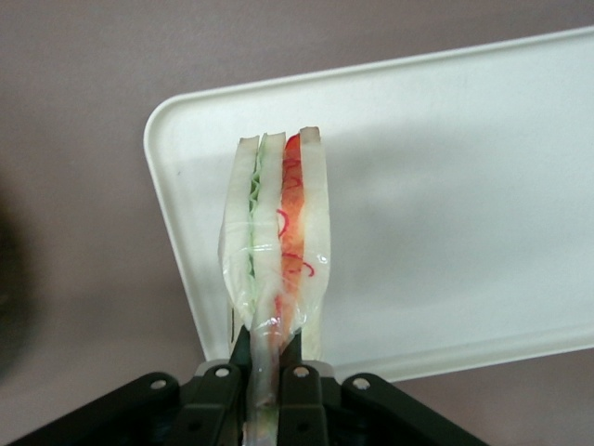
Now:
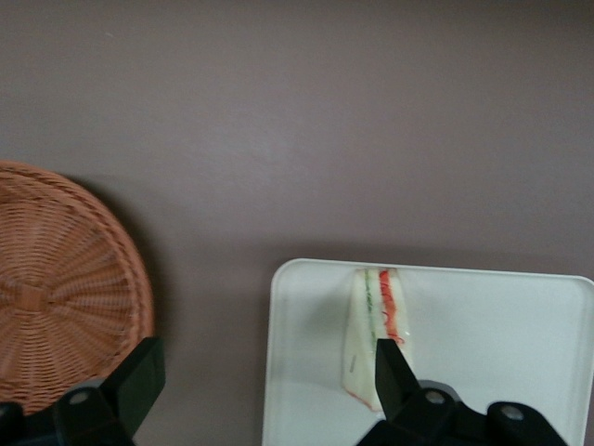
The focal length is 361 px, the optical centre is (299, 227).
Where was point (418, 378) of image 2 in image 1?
[402, 242]
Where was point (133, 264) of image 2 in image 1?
out of view
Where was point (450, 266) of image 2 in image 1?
[422, 57]
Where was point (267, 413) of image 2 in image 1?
[207, 332]
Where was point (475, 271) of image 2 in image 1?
[464, 56]
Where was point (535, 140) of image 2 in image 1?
out of view
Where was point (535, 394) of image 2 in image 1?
[569, 226]
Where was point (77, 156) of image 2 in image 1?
out of view
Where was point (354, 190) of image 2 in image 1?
out of view
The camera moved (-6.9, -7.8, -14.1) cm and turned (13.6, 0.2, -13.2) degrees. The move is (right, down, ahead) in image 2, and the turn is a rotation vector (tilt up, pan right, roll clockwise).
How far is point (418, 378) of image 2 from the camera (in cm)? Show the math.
Same point in image 1: (402, 242)
Lens distortion: small
Without the rotation = (402, 242) rotated by (-13.6, -0.2, 13.2) degrees = (389, 354)
Shift in x = 389 - 418 = -29 px
Pixels from centre = 389 - 299 = 90 px
Depth = (focal length * move right - pixels from centre * move ahead) / shift = (361 * (-6.9) - 90 * (-14.1)) / (-29) = (-2490.9 - (-1269)) / (-29) = -1221.9 / (-29) = 42.1 cm
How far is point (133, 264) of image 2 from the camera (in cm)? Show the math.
Same point in image 1: out of view, so can't triangulate
Estimated depth: about 34.7 cm
